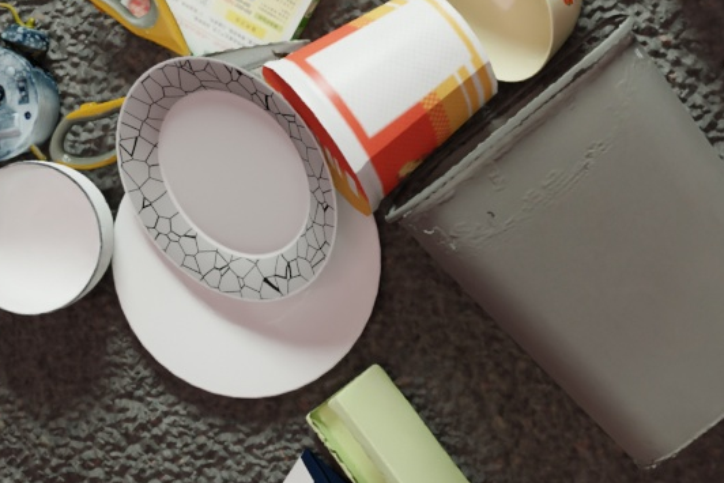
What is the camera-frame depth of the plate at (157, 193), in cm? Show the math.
Edge pixels: (225, 63), (226, 295)
Physical size across the view ~ 16.5 cm
Size in the image = sqrt((226 - 225)**2 + (295 - 63)**2) = 232 px
Focal length ~ 1250 px
Depth = focal length * physical size / size in the image = 1250 * 16.5 / 232 = 88.9 cm
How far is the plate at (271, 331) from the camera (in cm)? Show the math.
Edge pixels: (112, 275), (381, 275)
Physical size across the view ~ 20.1 cm
Size in the image = 381 - 112 = 269 px
Depth = focal length * physical size / size in the image = 1250 * 20.1 / 269 = 93.4 cm
